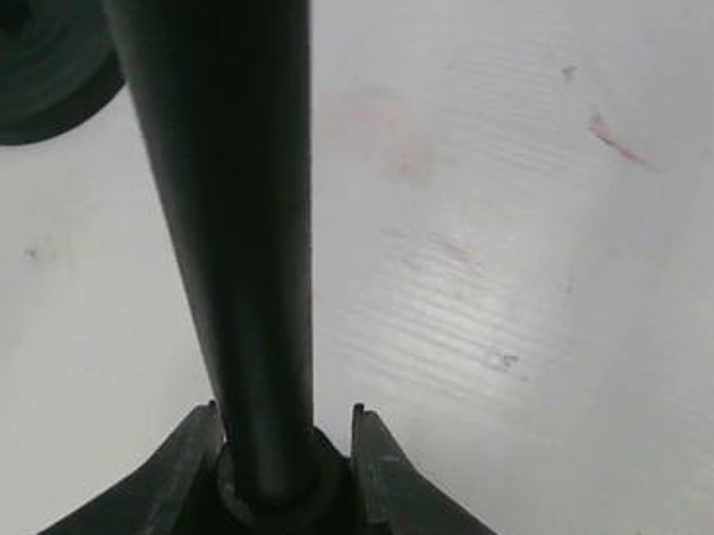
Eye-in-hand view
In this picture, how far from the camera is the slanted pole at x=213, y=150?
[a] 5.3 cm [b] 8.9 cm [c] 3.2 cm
a
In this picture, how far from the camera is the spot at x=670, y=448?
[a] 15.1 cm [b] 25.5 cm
b
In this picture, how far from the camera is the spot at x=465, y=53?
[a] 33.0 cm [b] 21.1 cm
a
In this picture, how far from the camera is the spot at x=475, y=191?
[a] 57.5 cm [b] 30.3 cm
b
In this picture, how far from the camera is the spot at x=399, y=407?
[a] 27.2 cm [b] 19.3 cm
a
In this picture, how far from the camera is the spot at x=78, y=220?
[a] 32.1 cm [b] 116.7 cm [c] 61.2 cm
a
